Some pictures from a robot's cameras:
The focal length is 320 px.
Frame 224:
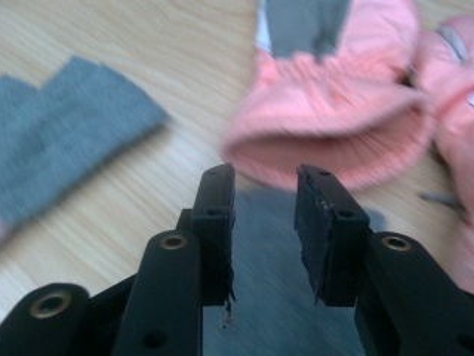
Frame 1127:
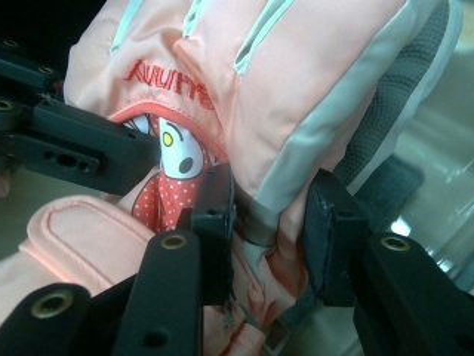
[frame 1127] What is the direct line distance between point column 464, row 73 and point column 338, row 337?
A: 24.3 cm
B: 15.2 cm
B

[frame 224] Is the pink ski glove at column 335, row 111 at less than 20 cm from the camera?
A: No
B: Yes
B

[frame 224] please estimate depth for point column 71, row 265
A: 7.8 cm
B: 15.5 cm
B

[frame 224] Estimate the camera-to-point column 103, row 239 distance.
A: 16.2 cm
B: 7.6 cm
A

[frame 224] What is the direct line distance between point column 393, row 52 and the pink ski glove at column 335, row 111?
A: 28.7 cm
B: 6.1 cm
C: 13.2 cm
B

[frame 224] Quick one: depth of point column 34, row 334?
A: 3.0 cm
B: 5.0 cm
B

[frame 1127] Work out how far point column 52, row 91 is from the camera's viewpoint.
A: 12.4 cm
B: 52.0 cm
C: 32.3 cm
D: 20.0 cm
A

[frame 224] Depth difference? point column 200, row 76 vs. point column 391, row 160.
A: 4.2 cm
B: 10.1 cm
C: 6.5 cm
C

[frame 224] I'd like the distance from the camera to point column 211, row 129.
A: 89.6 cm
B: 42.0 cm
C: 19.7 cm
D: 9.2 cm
C

